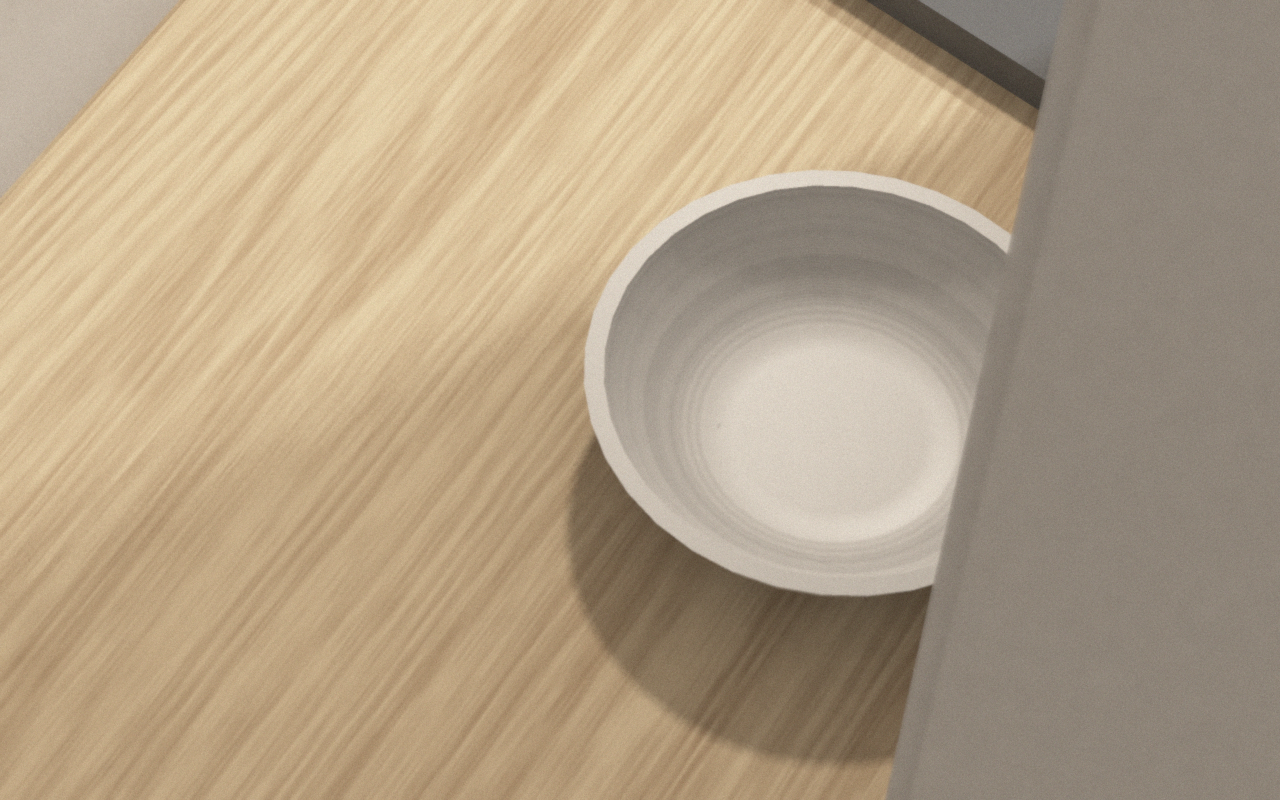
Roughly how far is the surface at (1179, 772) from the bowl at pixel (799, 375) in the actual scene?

Somewhere around 193 mm.

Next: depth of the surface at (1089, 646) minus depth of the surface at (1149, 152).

Depth difference is 60 mm.

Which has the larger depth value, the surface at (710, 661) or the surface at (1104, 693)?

The surface at (710, 661), it's more distant.

